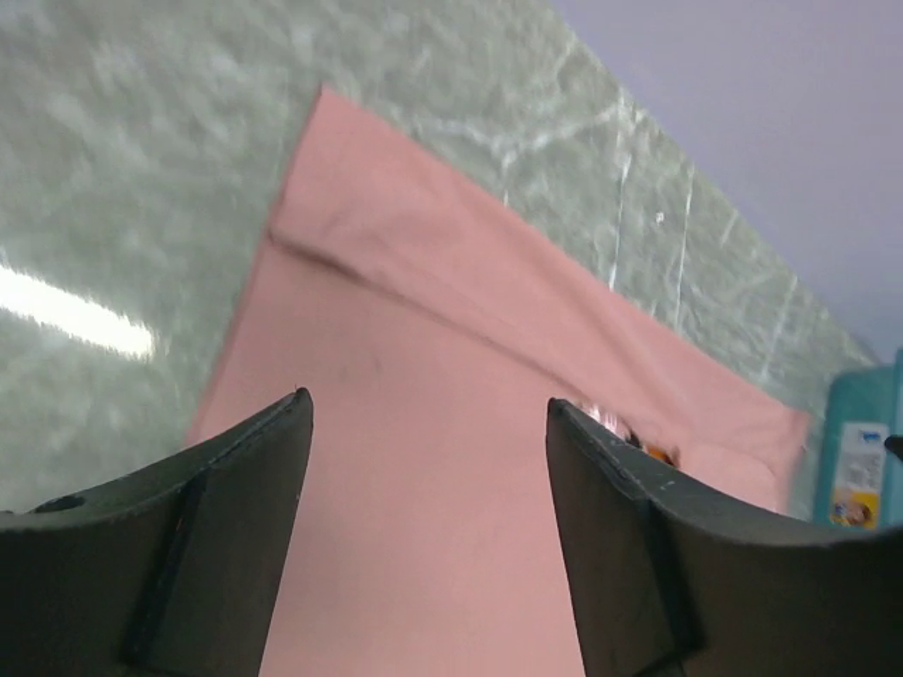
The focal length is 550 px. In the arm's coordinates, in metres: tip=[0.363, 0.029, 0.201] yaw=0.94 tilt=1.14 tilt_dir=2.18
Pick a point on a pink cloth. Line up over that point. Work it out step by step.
Pink cloth: pixel (431, 320)
Spot straight below the gripper: (243, 413)
Offset right in the picture ≈ 0.117 m
Offset up in the picture ≈ 0.065 m
Picture right, in the arm's axes = (cos(yaw), sin(yaw)) = (cos(0.94), sin(0.94)) = (0.590, 0.808)
Picture up, in the arm's axes = (-sin(yaw), cos(yaw)) = (-0.808, 0.590)
Move = offset right × picture right + offset up × picture up = 0.117 × (0.590, 0.808) + 0.065 × (-0.808, 0.590) = (0.017, 0.133) m
New position = tip + move = (0.363, 0.029) + (0.017, 0.133) = (0.380, 0.162) m
Distance to move = √(0.017² + 0.133²) = 0.134 m
Lined up to begin with (within 0.02 m)? 0.134 ≥ 0.02, so no
